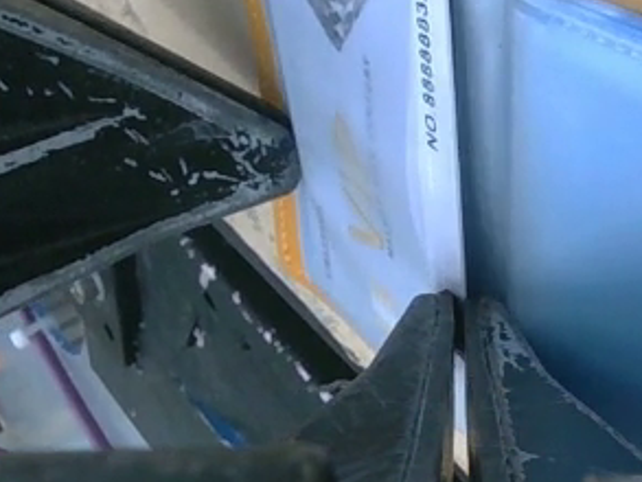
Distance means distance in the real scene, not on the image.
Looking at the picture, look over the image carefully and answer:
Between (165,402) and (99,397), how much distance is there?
0.093 metres

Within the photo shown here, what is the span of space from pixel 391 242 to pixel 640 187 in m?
0.061

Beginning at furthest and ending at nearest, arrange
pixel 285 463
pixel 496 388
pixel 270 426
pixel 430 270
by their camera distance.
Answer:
pixel 270 426
pixel 430 270
pixel 496 388
pixel 285 463

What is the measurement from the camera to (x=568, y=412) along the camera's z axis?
92 millimetres

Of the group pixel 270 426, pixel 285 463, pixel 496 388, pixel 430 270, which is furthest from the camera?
pixel 270 426

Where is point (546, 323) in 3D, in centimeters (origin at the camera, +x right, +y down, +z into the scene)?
(3.1, 1.1, 12.8)

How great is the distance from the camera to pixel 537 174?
0.117 metres

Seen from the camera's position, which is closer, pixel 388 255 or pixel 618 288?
pixel 618 288

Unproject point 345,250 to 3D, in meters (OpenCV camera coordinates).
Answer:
(0.005, 0.002, 0.180)

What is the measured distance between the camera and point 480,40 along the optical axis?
11.5 centimetres

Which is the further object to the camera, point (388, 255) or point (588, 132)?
point (388, 255)

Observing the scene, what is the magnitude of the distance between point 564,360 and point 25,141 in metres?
0.093

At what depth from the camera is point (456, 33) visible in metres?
0.118

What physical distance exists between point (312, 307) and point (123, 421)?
20.2cm

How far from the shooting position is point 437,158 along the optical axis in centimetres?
13.2

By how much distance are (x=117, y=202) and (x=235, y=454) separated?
0.142 metres

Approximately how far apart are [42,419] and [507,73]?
0.460m

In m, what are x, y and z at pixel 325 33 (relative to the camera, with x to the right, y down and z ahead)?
(0.001, -0.032, 0.148)

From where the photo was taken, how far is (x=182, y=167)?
175mm

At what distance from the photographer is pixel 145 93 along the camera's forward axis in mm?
166

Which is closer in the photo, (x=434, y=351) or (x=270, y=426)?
(x=434, y=351)

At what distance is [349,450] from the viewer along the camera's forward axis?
8.6cm

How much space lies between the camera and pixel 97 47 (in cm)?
15.9
